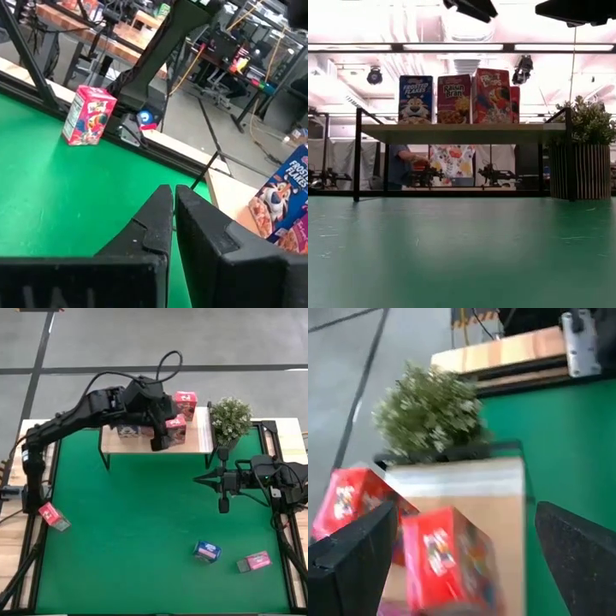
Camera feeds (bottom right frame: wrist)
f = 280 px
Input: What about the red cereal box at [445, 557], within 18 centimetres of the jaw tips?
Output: Yes.
